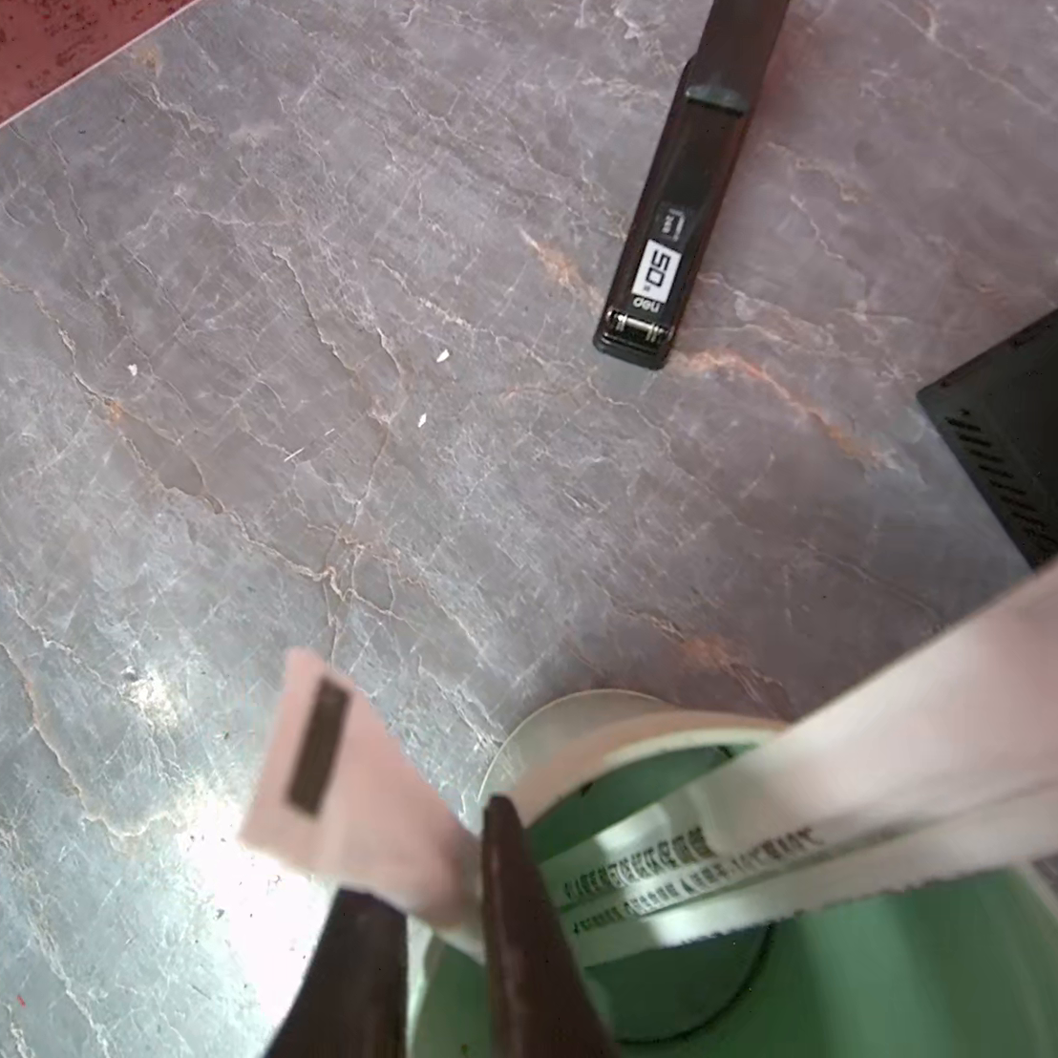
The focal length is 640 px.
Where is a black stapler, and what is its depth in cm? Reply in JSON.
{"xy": [697, 162], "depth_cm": 24.5}
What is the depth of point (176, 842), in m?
0.250
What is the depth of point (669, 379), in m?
0.274
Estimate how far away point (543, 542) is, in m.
0.263
